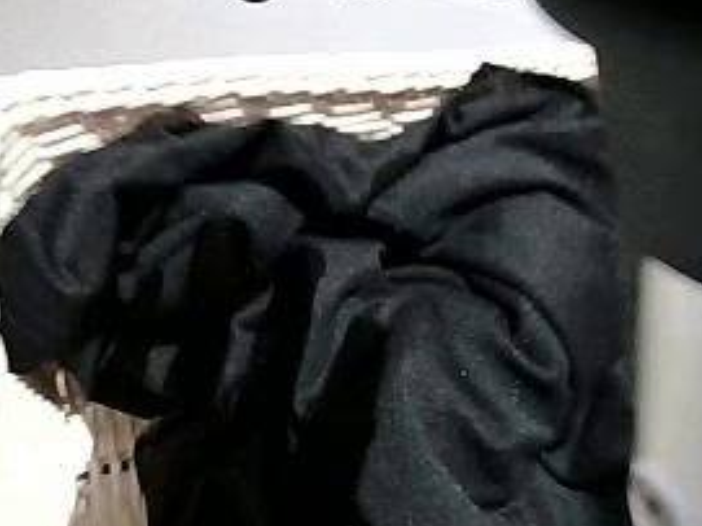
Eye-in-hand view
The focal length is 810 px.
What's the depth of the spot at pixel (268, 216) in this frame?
Depth: 11 inches.

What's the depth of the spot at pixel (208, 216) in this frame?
Depth: 11 inches.

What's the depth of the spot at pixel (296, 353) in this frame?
Depth: 10 inches.

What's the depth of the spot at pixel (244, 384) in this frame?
Depth: 10 inches.

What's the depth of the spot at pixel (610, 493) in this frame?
Depth: 10 inches.

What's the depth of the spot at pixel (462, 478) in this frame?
Depth: 9 inches.

